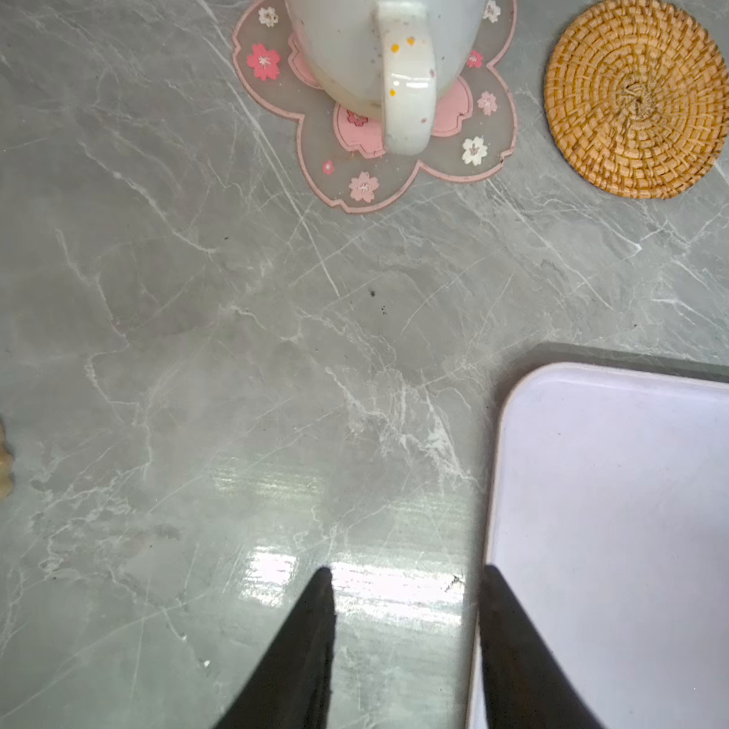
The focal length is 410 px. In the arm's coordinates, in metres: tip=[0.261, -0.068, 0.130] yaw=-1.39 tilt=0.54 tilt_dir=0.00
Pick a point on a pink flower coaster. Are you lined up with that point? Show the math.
Pink flower coaster: at (358, 178)
Where the gripper would land: (385, 478)
Gap right in the picture ≈ -0.014 m
Gap up in the picture ≈ 0.148 m
Picture right, in the arm's axes = (cos(yaw), sin(yaw)) = (cos(-1.39), sin(-1.39)) = (0.180, -0.984)
Picture up, in the arm's axes = (-sin(yaw), cos(yaw)) = (0.984, 0.180)
Move = gap right · picture right + gap up · picture up = -0.014 · (0.180, -0.984) + 0.148 · (0.984, 0.180) = (0.143, 0.040) m
Target = tip + move = (0.261, -0.068) + (0.143, 0.040) = (0.404, -0.028) m
Length of the move = √(0.143² + 0.040²) = 0.148 m
Lined up (within 0.02 m)? 0.148 ≥ 0.02, so no
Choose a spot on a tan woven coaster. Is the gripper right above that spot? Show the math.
Tan woven coaster: at (638, 104)
Where the gripper would land: (385, 478)
Gap right in the picture ≈ 0.140 m
Gap up in the picture ≈ 0.190 m
Picture right, in the arm's axes = (cos(yaw), sin(yaw)) = (cos(-1.39), sin(-1.39)) = (0.180, -0.984)
Picture up, in the arm's axes = (-sin(yaw), cos(yaw)) = (0.984, 0.180)
Move = gap right · picture right + gap up · picture up = 0.140 · (0.180, -0.984) + 0.190 · (0.984, 0.180) = (0.212, -0.104) m
Target = tip + move = (0.261, -0.068) + (0.212, -0.104) = (0.473, -0.172) m
Length of the move = √(0.212² + (-0.104)²) = 0.236 m
Lined up (within 0.02 m)? 0.236 ≥ 0.02, so no
